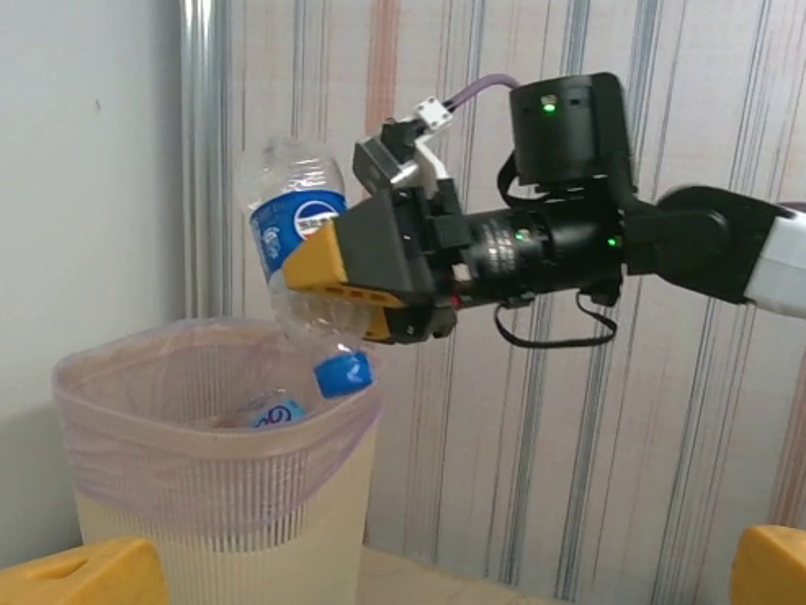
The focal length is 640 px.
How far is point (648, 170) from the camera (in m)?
0.68
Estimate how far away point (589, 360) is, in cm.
74.9
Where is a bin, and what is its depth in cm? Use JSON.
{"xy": [252, 514], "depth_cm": 47.3}
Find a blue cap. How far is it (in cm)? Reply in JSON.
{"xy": [342, 375], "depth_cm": 34.8}
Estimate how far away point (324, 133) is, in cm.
80.3
